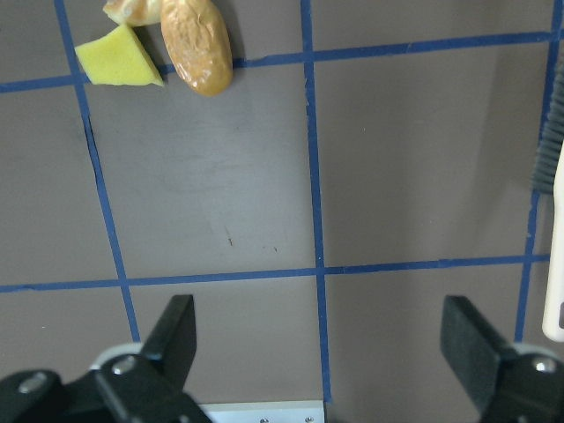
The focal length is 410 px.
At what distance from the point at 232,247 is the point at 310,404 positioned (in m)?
0.232

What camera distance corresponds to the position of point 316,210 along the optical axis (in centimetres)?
44.9

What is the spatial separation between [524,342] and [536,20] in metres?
0.353

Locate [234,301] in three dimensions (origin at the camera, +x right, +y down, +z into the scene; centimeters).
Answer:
(-6.0, 10.7, 47.8)

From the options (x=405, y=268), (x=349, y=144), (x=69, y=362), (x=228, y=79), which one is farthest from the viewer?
(x=69, y=362)

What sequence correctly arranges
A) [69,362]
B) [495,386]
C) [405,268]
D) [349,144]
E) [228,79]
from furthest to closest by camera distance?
[69,362]
[405,268]
[349,144]
[228,79]
[495,386]

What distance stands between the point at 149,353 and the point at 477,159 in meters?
0.413

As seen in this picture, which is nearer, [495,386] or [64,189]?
[495,386]

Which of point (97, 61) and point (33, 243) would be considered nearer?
point (97, 61)

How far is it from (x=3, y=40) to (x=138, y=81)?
0.157m

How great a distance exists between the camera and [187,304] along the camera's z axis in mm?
131

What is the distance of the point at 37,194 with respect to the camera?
456 millimetres

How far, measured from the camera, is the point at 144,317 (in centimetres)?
48.8

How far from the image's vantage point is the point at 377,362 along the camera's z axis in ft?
1.604

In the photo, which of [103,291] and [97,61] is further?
[103,291]

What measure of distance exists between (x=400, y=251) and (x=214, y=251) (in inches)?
8.26

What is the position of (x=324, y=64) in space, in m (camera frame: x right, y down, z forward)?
(0.039, -0.147, 0.411)

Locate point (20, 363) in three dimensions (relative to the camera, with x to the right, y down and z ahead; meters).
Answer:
(-0.332, 0.192, 0.508)

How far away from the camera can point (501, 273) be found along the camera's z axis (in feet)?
1.502

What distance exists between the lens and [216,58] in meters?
0.362

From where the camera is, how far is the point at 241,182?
0.445m

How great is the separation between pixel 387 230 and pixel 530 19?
0.250 m

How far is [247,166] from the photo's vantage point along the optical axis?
44.0 cm
